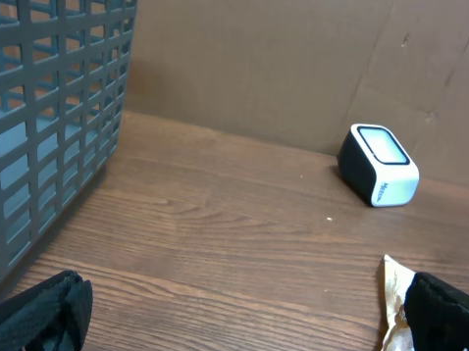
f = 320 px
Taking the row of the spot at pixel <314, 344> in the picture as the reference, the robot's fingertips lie above it.
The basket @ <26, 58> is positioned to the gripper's left.
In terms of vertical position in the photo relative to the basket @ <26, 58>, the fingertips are further down.
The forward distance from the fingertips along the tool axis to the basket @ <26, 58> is 0.12 m.
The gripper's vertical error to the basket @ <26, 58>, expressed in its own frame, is 0.05 m up.
